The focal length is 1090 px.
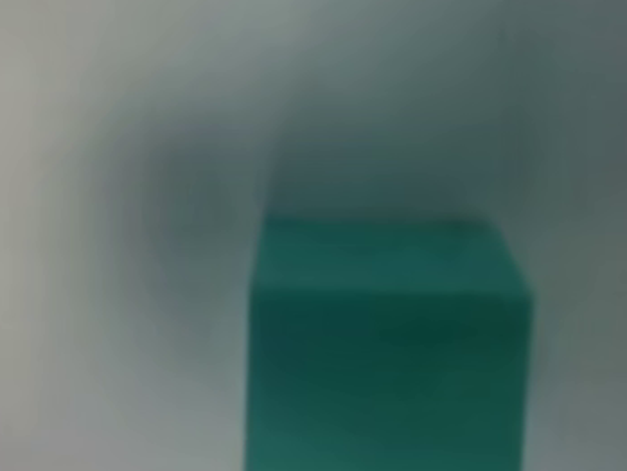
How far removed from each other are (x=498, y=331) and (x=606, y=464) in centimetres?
4.6

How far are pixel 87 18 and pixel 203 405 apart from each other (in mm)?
62

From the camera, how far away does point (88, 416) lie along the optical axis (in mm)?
175

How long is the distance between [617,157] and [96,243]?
8.2 cm

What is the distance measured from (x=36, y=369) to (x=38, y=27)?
0.171 ft

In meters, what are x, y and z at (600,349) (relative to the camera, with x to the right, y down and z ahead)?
(0.046, 0.018, 0.175)

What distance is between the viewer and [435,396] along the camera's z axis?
147 millimetres

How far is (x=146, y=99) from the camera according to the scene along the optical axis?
16.6cm

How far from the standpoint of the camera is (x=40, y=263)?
0.170 metres

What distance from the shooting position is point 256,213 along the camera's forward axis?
170 mm

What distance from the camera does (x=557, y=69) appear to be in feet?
0.544

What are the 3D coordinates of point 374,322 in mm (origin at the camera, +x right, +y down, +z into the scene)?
(8, 12, 146)

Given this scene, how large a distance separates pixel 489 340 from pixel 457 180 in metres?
0.032

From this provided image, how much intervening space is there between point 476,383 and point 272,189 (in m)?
0.045

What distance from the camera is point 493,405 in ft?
0.484

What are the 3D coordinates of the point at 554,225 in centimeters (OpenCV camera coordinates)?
(3.8, -0.2, 17.1)

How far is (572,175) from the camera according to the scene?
16.9 centimetres

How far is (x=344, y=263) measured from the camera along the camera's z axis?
0.509 ft
